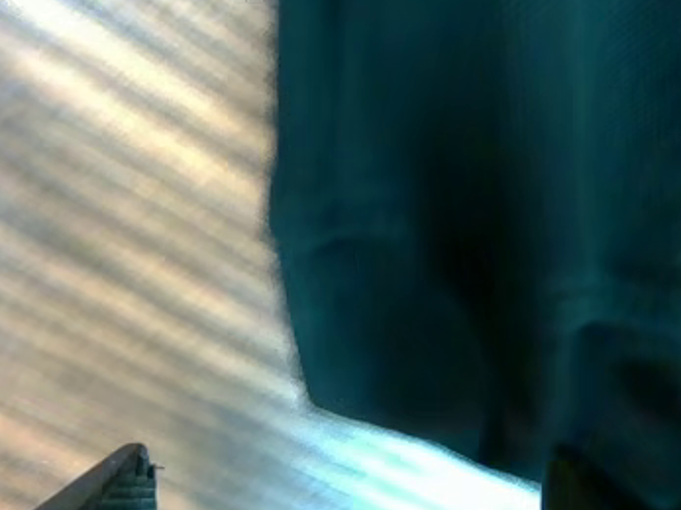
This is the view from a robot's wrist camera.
Is the spot at pixel (638, 114) nearer than 0.2 meters to the camera or not? Reply YES or NO.

YES

Work out how far the dark fabric seen at (611, 132) is from the camera's viewpoint. (in m)

The dark fabric seen at (611, 132) sits about 0.108 meters away.

dist the spot at pixel (358, 155) to the dark fabric seen at (611, 132)? (in m)

It's about 0.044 meters.

How far away from the viewer does the spot at pixel (358, 155) sit? (in m)

Estimated at 0.107 meters.

Work out how far the spot at pixel (250, 44) is from the camera's viewpoint. (in m)

0.098 meters from the camera.

What depth would a depth sensor at the camera report for the spot at pixel (558, 136)? (in m)

Roughly 0.108 meters from the viewpoint.

